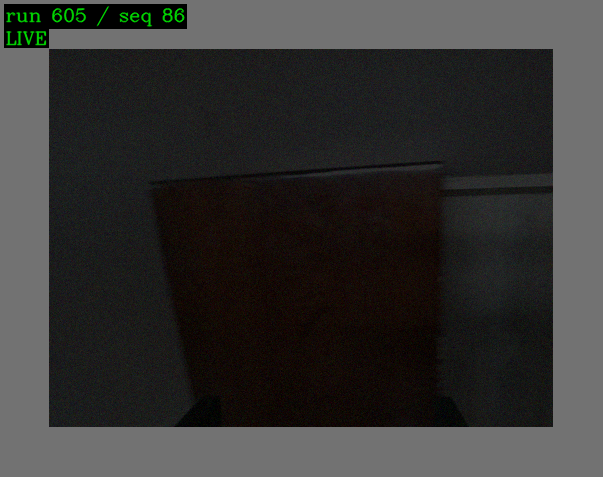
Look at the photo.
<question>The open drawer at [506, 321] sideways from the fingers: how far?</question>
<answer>Right: 16.8 cm</answer>
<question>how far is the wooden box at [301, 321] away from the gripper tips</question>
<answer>16.6 cm</answer>
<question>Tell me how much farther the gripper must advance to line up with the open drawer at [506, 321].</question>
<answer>20.0 cm</answer>
